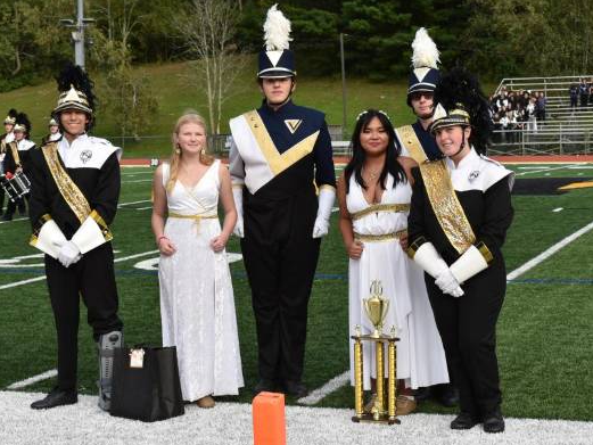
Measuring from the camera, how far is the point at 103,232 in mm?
5934

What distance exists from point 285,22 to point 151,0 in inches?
2856

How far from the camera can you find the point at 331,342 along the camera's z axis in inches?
303

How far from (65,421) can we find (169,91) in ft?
202

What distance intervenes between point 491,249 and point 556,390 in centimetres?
124

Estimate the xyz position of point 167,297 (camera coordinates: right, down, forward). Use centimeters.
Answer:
(-72, 42, 619)

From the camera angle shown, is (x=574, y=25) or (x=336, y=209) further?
(x=574, y=25)

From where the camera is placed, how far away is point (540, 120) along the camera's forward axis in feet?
139

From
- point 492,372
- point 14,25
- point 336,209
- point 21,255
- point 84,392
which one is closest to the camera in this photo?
point 492,372

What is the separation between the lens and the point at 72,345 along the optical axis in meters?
6.07

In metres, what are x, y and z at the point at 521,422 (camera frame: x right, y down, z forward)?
(1.09, 0.97, 5.40)

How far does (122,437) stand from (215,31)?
5450cm

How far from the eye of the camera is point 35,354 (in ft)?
24.6

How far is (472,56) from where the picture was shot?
64481 millimetres

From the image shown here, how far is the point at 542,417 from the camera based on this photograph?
18.2 ft

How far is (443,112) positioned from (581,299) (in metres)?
4.14

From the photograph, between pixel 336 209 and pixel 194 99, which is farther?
pixel 194 99

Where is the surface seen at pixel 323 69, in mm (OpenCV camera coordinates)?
(1648, -9212, 67310)

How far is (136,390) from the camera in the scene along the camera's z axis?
573 cm

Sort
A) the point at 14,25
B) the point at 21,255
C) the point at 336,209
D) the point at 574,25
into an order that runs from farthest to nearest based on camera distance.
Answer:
1. the point at 14,25
2. the point at 574,25
3. the point at 336,209
4. the point at 21,255

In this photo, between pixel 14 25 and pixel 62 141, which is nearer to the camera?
pixel 62 141

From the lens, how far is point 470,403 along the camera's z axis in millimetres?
5415

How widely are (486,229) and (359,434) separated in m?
1.15
